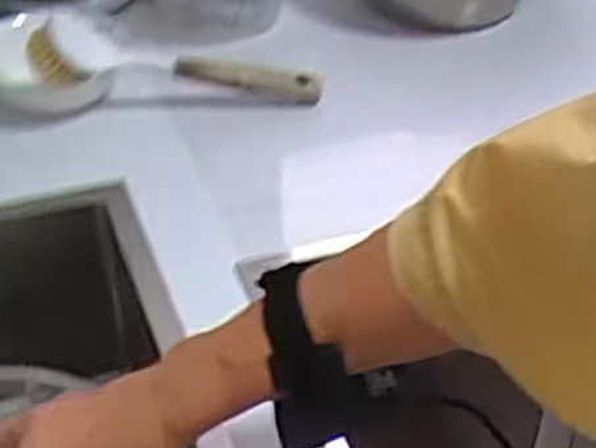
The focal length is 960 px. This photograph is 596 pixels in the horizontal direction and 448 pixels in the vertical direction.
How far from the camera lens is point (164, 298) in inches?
34.37

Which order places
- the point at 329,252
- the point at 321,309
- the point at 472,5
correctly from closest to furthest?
the point at 321,309 → the point at 329,252 → the point at 472,5

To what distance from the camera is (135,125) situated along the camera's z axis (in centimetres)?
91.7

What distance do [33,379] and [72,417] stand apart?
0.29 metres

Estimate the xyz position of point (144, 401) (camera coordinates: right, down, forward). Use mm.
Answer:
(-78, 91, 502)

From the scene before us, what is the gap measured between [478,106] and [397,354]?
62.8cm

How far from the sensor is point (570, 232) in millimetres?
389

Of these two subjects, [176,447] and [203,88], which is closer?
[176,447]

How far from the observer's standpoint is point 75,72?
34.05 inches

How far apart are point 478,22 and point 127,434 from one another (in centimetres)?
69.4

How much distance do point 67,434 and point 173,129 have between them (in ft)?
1.51

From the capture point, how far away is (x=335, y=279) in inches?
18.79

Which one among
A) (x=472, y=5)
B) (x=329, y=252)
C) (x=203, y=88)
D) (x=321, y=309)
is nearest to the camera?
(x=321, y=309)

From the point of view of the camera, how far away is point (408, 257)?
1.453ft

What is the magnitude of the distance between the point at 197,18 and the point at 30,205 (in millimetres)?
308

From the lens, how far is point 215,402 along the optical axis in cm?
49.0

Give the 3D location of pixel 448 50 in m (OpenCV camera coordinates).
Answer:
(0.159, -0.183, 1.016)

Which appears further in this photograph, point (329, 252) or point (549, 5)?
point (549, 5)

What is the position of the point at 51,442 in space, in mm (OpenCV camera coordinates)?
(-125, 111, 505)

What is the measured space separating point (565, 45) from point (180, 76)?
1.503ft

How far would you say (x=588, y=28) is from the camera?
108.0 centimetres

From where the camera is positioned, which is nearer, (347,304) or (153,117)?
(347,304)

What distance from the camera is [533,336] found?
418mm
